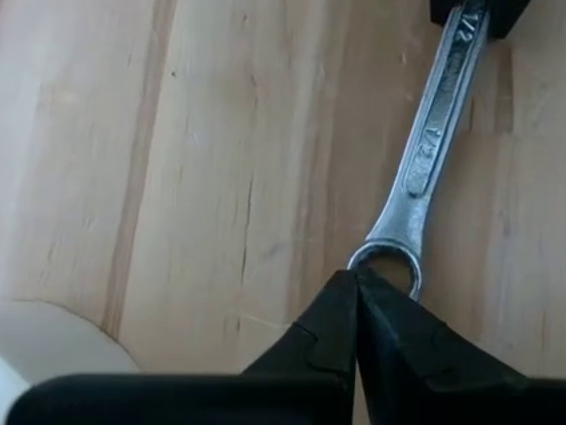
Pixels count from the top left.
- depth margin the spot at (143, 309) over the spot at (339, 332): 4.8 centimetres
- distance from camera to the spot at (234, 103): 11.7 centimetres
- the spot at (242, 120) depth: 11.6 centimetres
- camera range to the spot at (71, 66): 12.9 centimetres
- the spot at (335, 131) distance to camera: 11.0 centimetres
- Distance (the spot at (335, 131), the spot at (475, 258)): 4.6 centimetres
- the spot at (475, 258) distance from viewpoint: 9.8 centimetres
